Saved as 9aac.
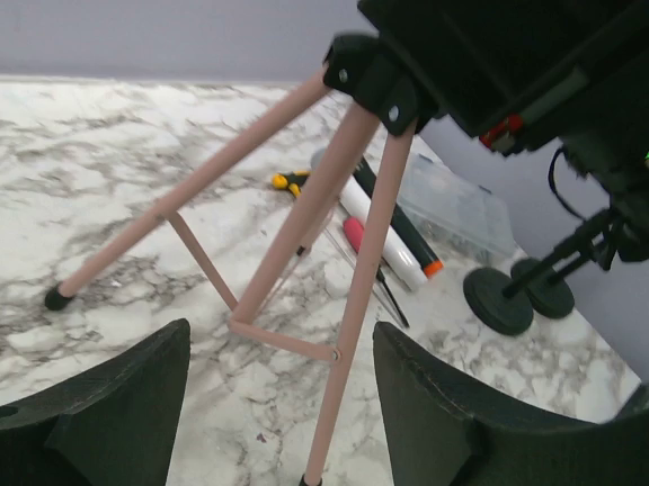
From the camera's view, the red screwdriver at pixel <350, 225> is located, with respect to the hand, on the right.
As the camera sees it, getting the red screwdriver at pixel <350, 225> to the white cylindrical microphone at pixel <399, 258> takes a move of 6.1 cm to the right, 4.3 cm down and 1.1 cm back.
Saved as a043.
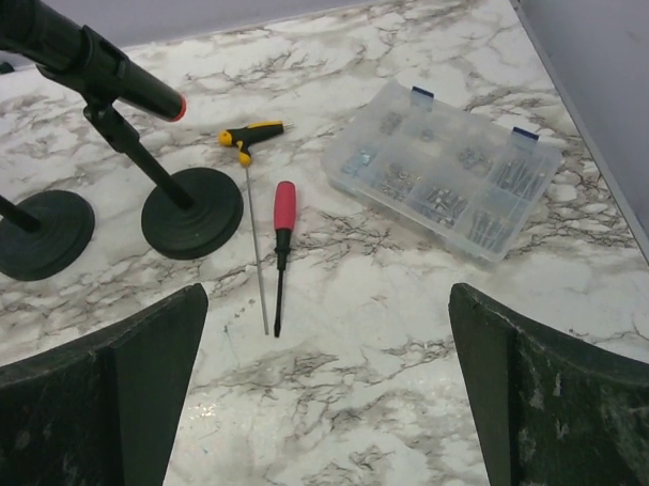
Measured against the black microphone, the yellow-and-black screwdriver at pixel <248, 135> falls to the right in the image.
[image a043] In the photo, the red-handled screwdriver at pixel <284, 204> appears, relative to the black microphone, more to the right.
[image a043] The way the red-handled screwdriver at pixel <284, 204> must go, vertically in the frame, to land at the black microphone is up.
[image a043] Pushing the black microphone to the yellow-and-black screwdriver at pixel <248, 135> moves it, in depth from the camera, farther
